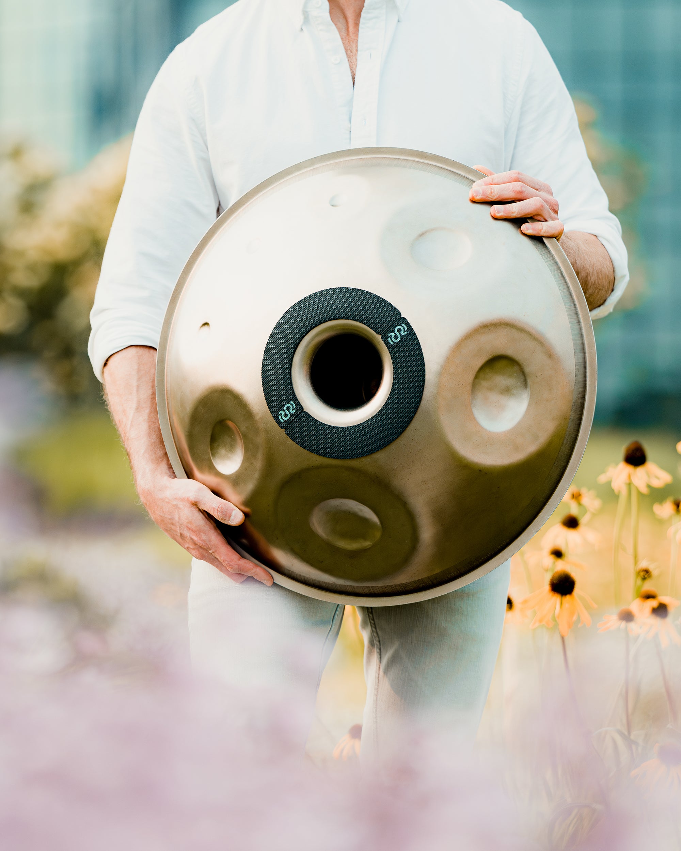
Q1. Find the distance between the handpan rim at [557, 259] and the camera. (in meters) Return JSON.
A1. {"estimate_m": 1.399}

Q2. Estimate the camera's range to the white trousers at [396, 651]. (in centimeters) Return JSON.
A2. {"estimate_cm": 165.5}

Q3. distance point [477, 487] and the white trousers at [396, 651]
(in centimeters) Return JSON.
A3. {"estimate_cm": 40.0}

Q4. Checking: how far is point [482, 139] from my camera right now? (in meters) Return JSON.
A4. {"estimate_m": 1.582}

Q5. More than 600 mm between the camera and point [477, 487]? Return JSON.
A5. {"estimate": true}

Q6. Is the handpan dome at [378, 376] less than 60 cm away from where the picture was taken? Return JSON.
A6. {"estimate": false}

